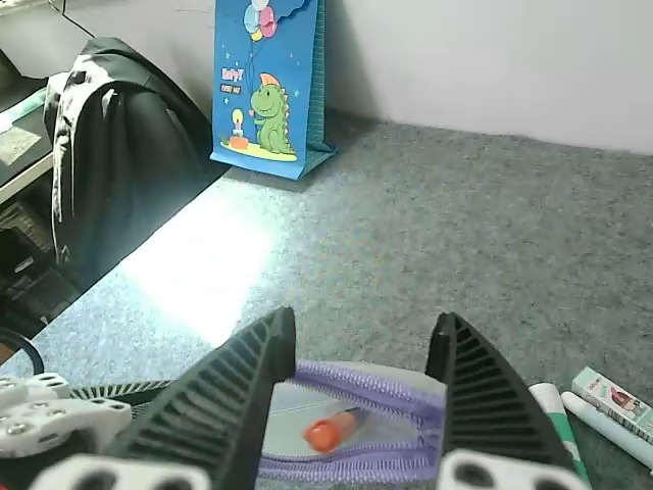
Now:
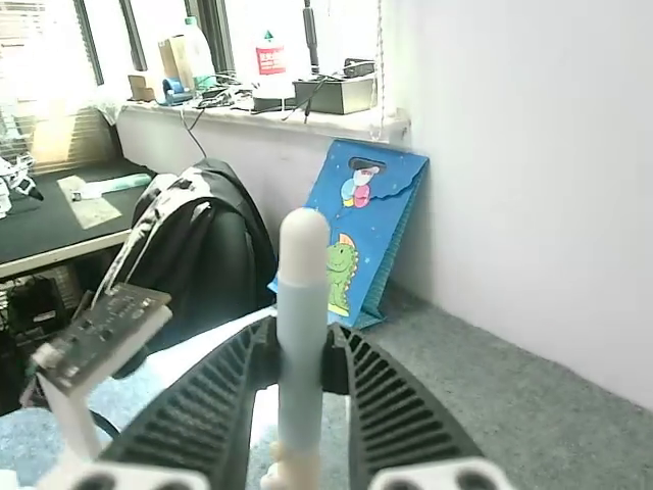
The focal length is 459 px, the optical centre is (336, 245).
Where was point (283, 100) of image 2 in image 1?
out of view
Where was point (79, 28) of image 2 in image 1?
out of view
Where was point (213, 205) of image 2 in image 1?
[120, 90]
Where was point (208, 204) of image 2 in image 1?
[113, 91]
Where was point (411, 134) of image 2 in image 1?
out of view
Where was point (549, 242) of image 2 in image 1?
[477, 1]
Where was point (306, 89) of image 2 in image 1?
out of view
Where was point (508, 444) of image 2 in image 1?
[477, 226]
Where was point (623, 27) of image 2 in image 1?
out of view
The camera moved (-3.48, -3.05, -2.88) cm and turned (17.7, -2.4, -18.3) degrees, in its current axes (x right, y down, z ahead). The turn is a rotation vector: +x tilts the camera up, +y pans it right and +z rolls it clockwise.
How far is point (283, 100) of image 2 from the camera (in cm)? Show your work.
In image 1: out of view, so can't triangulate
Estimated depth ≈ 91.3 cm
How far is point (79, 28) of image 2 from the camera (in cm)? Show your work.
In image 1: out of view, so can't triangulate
Estimated depth ≈ 179.7 cm
